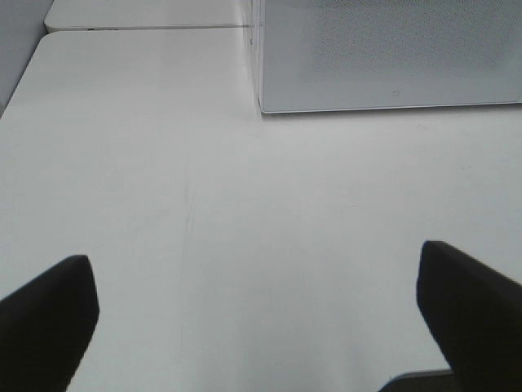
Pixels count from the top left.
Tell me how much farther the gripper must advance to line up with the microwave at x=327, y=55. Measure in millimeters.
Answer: 410 millimeters.
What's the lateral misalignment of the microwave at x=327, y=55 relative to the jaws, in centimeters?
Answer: Right by 8.9 centimeters.
